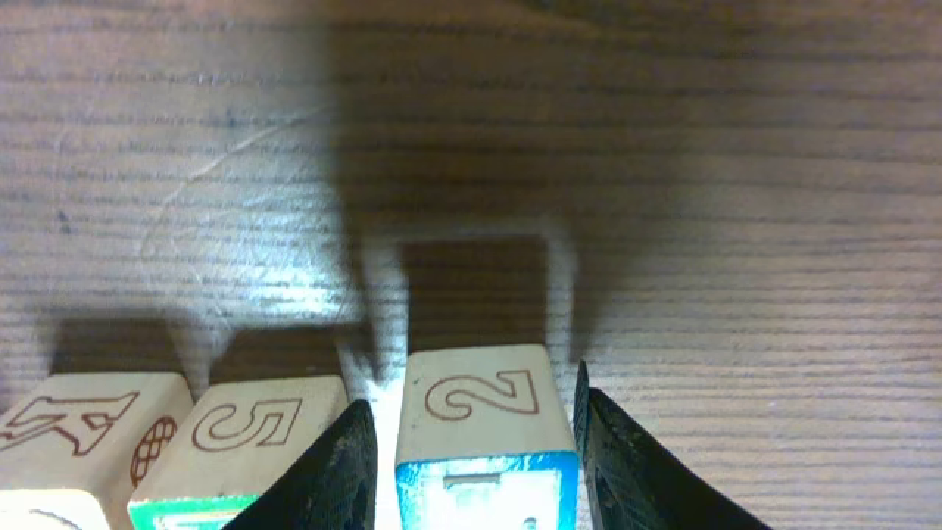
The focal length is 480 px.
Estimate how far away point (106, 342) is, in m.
0.10
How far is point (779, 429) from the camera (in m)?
0.12
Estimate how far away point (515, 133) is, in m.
0.09
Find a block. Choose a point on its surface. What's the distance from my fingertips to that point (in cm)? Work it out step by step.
Where the fingertips would meet: at (465, 438), depth ~ 9.5 cm
Block: at (486, 451), depth ~ 7.8 cm
Forward = object depth - fingertip depth = 7.8 - 9.5 = -1.7 cm
Right of the fingertips ~ 0.4 cm
Down from the fingertips ~ -0.4 cm
Straight-line distance = sqrt(forward**2 + right**2 + down**2) = sqrt((-1.7)**2 + 0.4**2 + (-0.4)**2) = 1.8 cm
